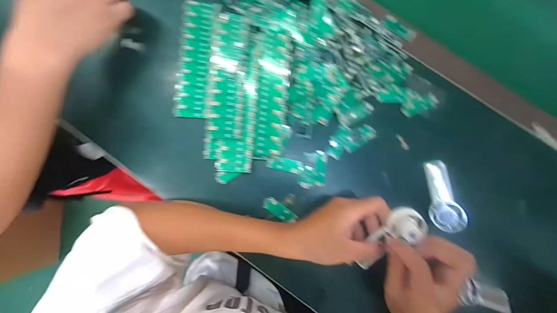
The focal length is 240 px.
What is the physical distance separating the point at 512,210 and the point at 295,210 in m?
0.33

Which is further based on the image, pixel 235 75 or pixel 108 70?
pixel 108 70

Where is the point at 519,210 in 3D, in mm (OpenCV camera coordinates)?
(348, 77, 351)

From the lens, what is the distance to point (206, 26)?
38.2 cm

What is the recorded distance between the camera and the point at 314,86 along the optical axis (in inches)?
14.09

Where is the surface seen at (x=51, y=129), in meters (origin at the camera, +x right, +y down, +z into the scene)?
(-0.306, -0.037, 0.329)

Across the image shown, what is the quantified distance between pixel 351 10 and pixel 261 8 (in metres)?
0.14

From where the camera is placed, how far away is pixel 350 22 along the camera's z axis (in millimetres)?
374

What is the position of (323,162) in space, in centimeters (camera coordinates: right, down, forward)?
(6.6, 0.8, 35.9)

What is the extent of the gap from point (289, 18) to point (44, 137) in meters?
0.38

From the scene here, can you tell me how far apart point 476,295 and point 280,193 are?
0.947 ft

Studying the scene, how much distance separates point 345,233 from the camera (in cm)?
27.7

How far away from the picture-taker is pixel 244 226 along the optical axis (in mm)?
341

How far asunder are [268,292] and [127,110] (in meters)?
0.39

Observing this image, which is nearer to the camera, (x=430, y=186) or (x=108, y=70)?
(x=430, y=186)

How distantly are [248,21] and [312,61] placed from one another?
11.7 cm

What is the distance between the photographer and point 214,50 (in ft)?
1.24

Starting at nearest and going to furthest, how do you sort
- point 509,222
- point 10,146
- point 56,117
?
point 10,146
point 56,117
point 509,222

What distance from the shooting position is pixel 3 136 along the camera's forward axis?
0.28 metres

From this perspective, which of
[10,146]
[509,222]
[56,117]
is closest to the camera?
[10,146]

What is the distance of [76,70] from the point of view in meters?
0.39

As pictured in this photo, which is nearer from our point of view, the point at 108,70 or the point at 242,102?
the point at 242,102

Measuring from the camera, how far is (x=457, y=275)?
233 millimetres
